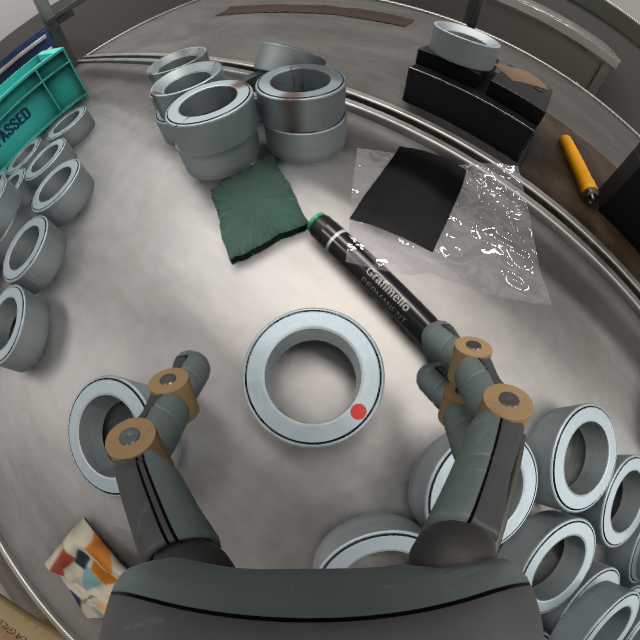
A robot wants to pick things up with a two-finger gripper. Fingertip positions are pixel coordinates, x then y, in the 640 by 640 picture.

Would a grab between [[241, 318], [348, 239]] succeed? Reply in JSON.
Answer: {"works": false, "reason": "misses"}

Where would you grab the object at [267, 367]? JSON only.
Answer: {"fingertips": [[233, 399], [395, 363]]}

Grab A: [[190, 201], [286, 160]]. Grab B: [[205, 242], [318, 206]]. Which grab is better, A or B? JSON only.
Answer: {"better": "B", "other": "blocked"}

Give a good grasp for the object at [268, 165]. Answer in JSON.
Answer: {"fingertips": [[198, 224], [313, 189]]}

